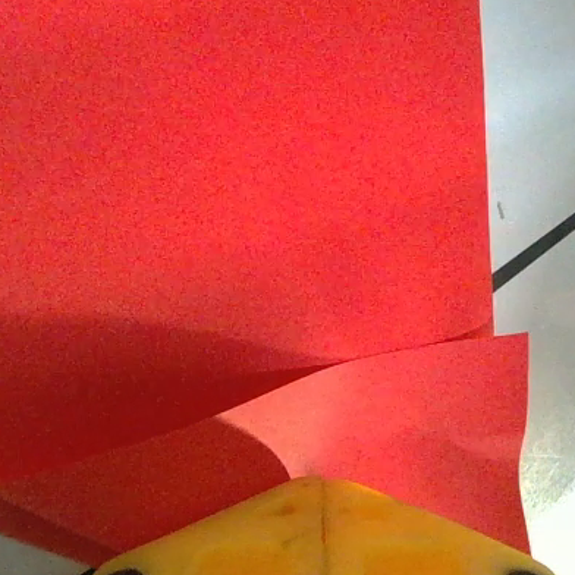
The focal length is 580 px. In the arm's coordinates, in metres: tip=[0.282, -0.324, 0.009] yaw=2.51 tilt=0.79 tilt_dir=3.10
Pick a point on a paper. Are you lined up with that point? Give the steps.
Paper: pixel (178, 163)
Spot straight below the gripper: (310, 507)
Offset right in the picture ≈ -0.024 m
Offset up in the picture ≈ 0.053 m
Picture right, in the arm's axes = (cos(yaw), sin(yaw)) = (cos(2.51), sin(2.51)) = (-0.807, 0.590)
Picture up, in the arm's axes = (-sin(yaw), cos(yaw)) = (-0.590, -0.807)
Move = offset right × picture right + offset up × picture up = -0.024 × (-0.807, 0.590) + 0.053 × (-0.590, -0.807) = (-0.012, -0.057) m
Target = tip + move = (0.282, -0.324) + (-0.012, -0.057) = (0.270, -0.381) m
Length of the move = √((-0.012)² + (-0.057)²) = 0.058 m
Lined up (within 0.02 m)? 0.058 ≥ 0.02, so no
